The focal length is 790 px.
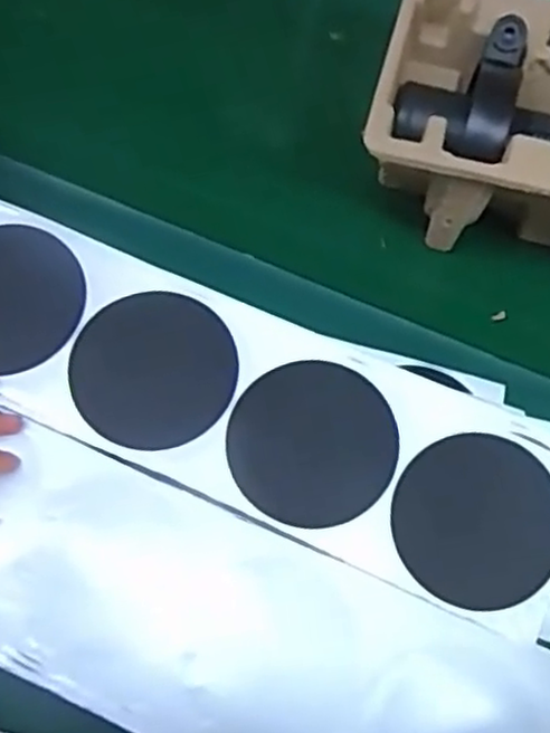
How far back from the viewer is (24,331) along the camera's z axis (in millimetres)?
468

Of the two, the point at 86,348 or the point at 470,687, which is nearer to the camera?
the point at 470,687

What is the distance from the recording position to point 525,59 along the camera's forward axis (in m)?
0.511

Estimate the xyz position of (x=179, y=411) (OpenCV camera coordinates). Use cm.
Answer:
(-5.4, 2.6, 44.8)

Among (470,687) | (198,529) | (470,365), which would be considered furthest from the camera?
(470,365)

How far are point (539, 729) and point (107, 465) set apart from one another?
10.75 inches

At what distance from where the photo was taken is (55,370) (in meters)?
0.461

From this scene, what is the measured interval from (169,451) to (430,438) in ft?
0.483

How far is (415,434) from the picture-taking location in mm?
444

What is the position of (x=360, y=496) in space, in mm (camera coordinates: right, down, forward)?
(47, 72, 431)

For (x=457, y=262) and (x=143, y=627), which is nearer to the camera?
(x=143, y=627)

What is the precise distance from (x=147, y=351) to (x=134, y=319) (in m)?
0.022

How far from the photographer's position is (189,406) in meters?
0.449

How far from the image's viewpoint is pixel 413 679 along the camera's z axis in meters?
0.407

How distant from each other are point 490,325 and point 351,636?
0.238 metres

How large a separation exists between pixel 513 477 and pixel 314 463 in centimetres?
11.1

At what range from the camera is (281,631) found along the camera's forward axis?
42.5 cm

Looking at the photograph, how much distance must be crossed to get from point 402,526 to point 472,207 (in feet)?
0.698

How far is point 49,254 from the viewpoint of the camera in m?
0.489

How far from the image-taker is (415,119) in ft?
1.718

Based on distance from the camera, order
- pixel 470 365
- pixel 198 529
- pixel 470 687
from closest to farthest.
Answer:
pixel 470 687
pixel 198 529
pixel 470 365

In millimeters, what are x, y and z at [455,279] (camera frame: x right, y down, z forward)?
(127, -60, 558)
